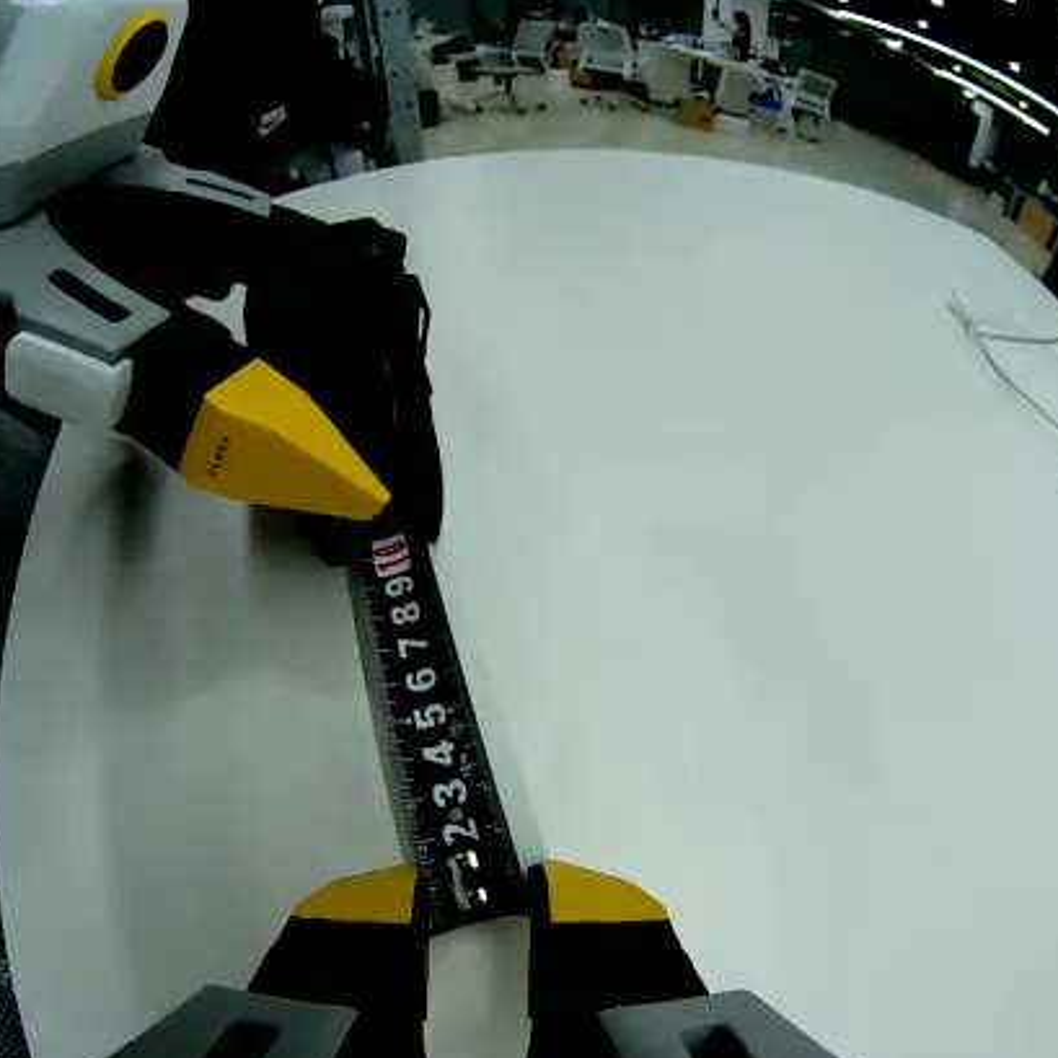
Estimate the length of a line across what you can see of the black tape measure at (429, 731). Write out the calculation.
True size ≈ 2.2 cm
Edges: (381, 746), (473, 719)
Size in the image = √((473 - 381)² + (746 - 719)²) = 96 px
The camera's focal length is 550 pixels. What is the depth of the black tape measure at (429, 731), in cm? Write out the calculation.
Depth = focal length · true size / size in the image = 550 · 2.2 / 96 = 12.6 cm
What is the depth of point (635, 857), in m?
0.124
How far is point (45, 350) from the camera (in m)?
0.093
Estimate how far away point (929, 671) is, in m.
0.142
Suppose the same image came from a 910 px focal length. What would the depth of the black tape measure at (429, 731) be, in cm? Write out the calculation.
Depth = focal length · true size / size in the image = 910 · 2.2 / 96 = 20.9 cm
